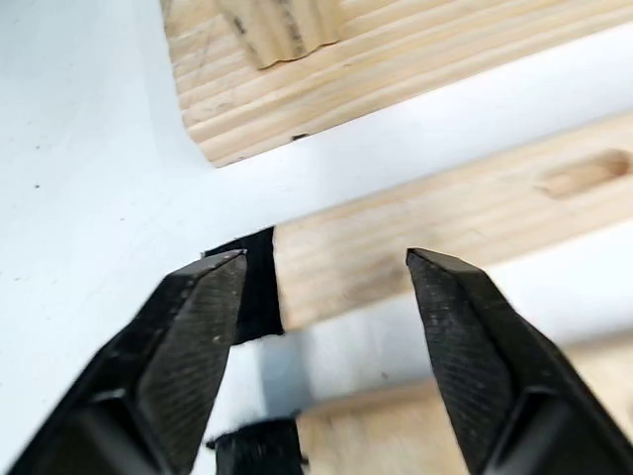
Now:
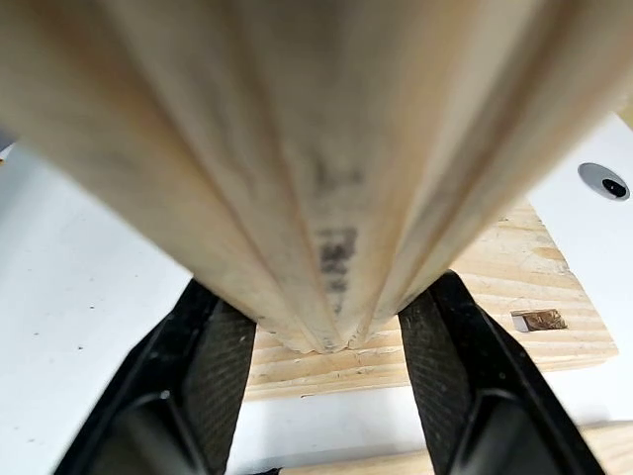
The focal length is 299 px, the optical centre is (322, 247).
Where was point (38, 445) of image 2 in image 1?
[27, 290]
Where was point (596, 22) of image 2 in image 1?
out of view
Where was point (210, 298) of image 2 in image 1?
on the gripper
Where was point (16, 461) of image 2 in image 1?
[10, 310]
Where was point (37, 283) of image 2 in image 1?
out of view
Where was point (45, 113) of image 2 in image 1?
out of view
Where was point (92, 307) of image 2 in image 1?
[39, 154]
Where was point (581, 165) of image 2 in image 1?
out of view
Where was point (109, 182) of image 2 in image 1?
out of view
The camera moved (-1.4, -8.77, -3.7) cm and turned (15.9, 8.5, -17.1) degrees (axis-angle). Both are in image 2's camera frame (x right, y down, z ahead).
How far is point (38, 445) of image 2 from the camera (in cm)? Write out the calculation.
Same point in image 1: (27, 290)
Lens distortion: too large to triangulate
Depth ≈ 14.4 cm
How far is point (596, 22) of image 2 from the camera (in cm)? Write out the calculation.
Same point in image 1: out of view, so can't triangulate
Depth ≈ 3.5 cm
